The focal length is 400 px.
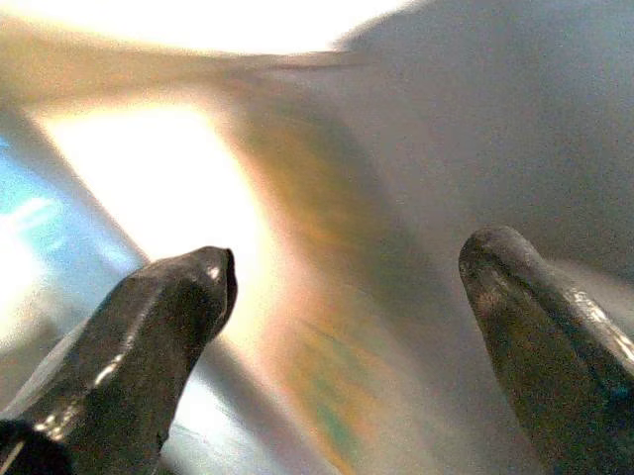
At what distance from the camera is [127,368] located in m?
0.059

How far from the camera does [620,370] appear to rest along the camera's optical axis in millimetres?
57

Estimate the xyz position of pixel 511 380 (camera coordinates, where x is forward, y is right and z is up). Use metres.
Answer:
(0.073, 0.036, -0.028)

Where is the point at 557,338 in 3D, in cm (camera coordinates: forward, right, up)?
(6.4, 3.9, -1.8)

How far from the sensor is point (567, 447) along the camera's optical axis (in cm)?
6.1

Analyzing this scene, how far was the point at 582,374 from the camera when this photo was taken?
0.197 feet

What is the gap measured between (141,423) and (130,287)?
0.074 ft

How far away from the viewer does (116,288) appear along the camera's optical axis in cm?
7.2

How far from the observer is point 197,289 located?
0.257 feet

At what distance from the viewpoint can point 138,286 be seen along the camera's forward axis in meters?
0.070

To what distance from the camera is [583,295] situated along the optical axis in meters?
0.069

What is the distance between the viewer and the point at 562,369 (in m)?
0.063

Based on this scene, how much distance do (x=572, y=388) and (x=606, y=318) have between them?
13 mm

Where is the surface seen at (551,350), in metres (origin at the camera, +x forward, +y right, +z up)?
(0.065, 0.039, -0.020)

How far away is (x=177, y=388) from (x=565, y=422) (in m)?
0.066
